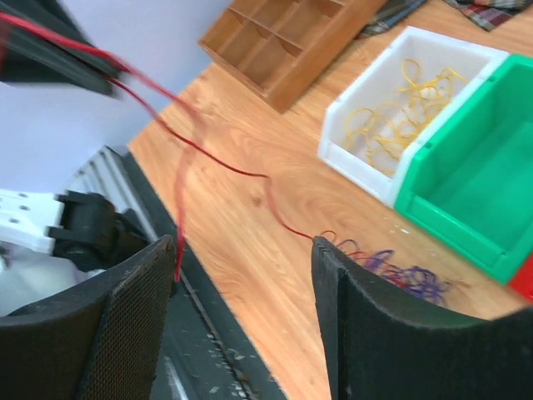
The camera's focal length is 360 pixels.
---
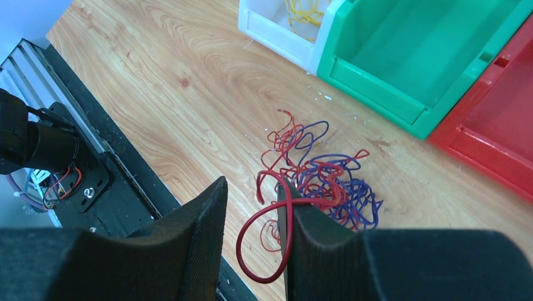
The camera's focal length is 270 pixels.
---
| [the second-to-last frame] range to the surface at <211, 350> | 43cm. |
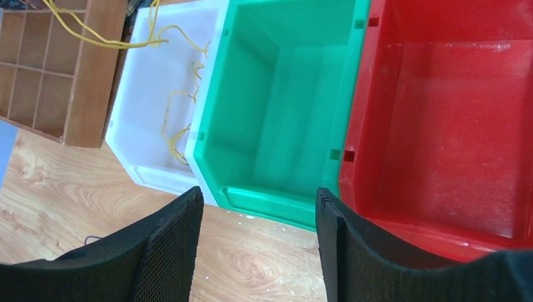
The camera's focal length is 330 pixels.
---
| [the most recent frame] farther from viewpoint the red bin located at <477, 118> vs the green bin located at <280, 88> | The green bin. |
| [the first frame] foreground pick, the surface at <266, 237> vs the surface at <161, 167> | The surface at <266, 237>. |
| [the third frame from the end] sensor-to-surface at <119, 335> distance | 8cm. |
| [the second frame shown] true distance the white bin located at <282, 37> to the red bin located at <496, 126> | 22cm. |
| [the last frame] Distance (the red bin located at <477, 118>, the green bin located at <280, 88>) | 17cm. |
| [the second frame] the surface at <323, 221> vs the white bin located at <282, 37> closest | The surface at <323, 221>. |
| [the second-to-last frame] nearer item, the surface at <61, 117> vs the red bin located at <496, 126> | The red bin located at <496, 126>. |
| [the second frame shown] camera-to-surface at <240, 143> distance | 33cm. |
